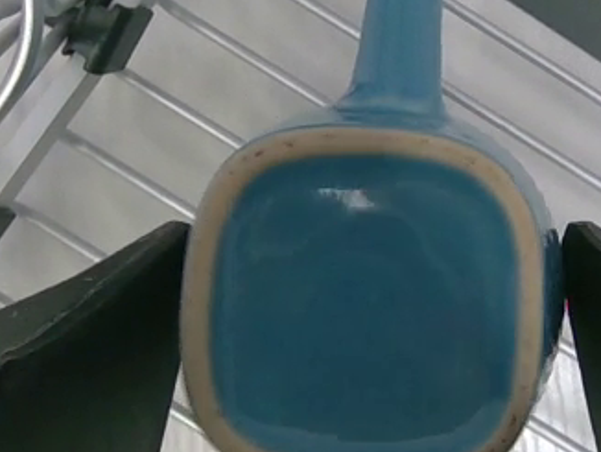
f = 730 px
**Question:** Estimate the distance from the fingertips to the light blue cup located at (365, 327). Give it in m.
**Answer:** 0.050 m

